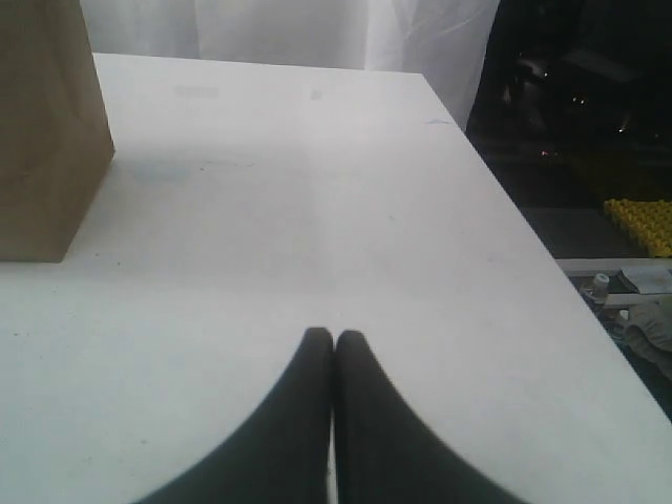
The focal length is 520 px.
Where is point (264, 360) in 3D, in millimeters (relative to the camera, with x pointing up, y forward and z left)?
(-78, 310, 42)

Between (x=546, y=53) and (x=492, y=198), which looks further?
(x=546, y=53)

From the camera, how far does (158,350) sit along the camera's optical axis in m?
0.309

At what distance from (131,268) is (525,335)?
0.893 ft

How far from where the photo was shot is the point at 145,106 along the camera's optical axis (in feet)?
1.847

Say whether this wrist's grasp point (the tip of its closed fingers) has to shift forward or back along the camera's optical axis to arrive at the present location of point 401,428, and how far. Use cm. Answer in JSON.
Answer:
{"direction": "back", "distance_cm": 4.3}

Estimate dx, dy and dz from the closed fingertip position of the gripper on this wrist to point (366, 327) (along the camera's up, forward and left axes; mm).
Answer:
(-31, 219, -22)

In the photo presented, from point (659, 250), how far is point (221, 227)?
1.518 meters

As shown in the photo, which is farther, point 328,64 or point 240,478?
point 328,64

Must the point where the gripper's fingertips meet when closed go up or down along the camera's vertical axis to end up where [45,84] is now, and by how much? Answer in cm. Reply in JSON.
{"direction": "up", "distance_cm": 12.4}

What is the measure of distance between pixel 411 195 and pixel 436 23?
16.24 inches

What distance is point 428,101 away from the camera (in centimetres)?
65.9

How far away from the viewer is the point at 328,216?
435 mm

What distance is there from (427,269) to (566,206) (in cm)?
149.6

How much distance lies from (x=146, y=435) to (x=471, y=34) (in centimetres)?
73.1

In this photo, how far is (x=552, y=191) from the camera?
1.782 m

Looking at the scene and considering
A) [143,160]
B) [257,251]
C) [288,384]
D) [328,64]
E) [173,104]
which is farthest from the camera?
[328,64]

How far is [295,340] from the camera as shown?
1.065 feet

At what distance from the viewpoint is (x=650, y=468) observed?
278 mm

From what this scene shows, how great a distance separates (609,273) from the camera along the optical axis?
1.342 metres

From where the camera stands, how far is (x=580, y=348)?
34.3cm

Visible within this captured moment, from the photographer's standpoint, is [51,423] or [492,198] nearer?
[51,423]

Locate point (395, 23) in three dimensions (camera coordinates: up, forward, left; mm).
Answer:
(305, 766, -89)

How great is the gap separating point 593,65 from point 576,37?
15.5 cm

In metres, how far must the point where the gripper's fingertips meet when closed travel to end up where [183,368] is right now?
0.206

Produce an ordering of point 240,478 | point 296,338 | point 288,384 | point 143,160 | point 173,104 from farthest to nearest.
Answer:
point 173,104, point 143,160, point 296,338, point 288,384, point 240,478

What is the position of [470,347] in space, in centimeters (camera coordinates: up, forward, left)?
(-7.5, 33.4, -8.8)
